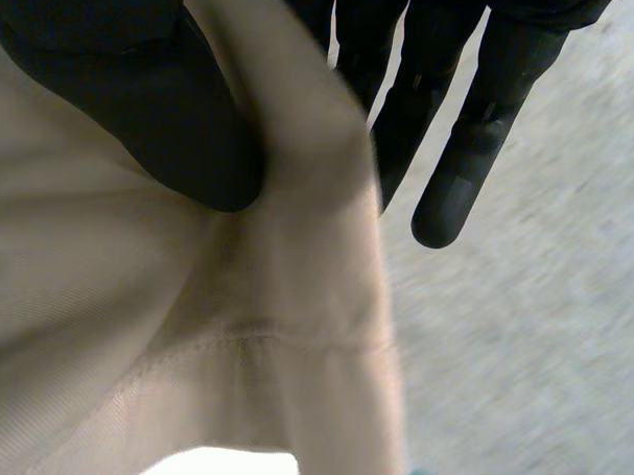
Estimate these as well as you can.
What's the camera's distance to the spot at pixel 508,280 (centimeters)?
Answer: 55.1 cm
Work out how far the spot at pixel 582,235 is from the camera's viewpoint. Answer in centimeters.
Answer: 53.1 cm
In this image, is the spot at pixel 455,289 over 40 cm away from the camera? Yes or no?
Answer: Yes
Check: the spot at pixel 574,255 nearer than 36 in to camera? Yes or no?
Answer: Yes
